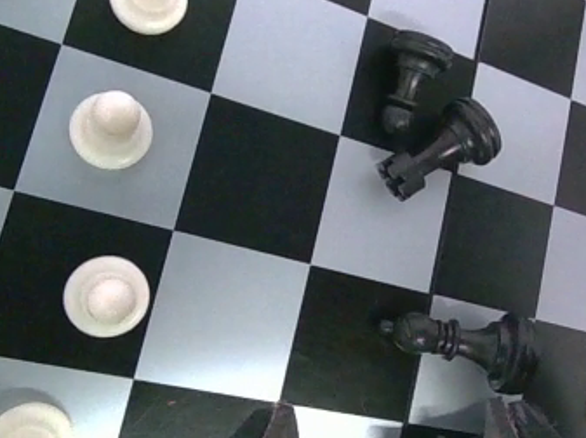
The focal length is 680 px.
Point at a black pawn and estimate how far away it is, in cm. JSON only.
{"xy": [470, 138], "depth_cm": 16.2}
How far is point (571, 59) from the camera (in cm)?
19.7
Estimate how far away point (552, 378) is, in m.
0.18
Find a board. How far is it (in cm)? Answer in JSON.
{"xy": [261, 225], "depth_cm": 15.4}
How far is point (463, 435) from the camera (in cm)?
17.0
